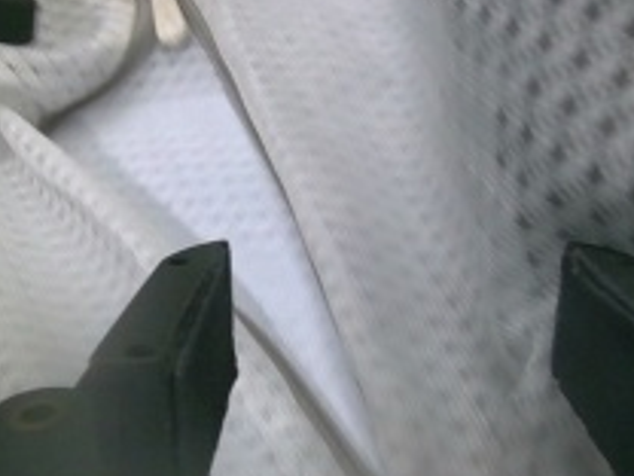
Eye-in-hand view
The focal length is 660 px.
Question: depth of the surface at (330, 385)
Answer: 14.5 cm.

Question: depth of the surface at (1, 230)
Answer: 19.4 cm.

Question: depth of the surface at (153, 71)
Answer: 21.6 cm.

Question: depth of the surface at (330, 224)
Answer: 16.1 cm.

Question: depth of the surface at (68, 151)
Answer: 20.9 cm.

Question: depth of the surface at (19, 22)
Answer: 21.1 cm.

